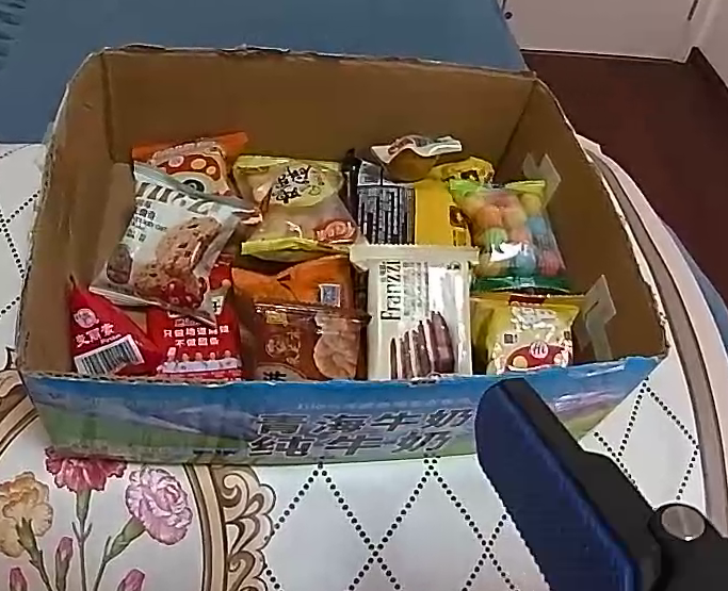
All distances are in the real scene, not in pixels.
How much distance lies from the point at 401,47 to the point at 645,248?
2.653ft

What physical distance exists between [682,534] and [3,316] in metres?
0.41

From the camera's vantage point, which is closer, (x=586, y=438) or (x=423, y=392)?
(x=423, y=392)

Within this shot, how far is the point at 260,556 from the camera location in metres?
0.35

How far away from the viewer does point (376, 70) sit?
1.447 feet

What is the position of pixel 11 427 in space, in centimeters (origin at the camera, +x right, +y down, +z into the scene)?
(-20.7, 8.7, 35.1)

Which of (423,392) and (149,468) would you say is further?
(149,468)

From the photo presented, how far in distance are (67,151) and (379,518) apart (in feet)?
0.94

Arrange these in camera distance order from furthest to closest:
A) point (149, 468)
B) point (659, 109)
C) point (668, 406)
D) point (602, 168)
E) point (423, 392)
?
point (659, 109) > point (602, 168) > point (668, 406) > point (149, 468) > point (423, 392)

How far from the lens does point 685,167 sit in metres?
1.81

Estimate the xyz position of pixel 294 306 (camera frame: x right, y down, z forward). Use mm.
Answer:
(-37, 6, 357)

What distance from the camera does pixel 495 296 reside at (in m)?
0.41

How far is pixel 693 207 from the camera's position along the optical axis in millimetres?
1720

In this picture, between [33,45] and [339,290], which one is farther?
[33,45]

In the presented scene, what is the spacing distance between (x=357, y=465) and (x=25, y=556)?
0.20 metres

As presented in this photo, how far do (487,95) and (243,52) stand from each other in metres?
0.19

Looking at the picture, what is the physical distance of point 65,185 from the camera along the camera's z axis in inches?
13.73

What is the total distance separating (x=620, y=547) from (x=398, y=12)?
131.5 centimetres

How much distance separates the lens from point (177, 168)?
0.42 m

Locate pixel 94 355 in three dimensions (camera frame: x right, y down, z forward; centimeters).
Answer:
(-15.1, 3.7, 35.0)

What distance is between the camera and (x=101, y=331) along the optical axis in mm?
348

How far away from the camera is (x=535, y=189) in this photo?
18.30 inches

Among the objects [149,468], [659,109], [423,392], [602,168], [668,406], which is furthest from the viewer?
[659,109]
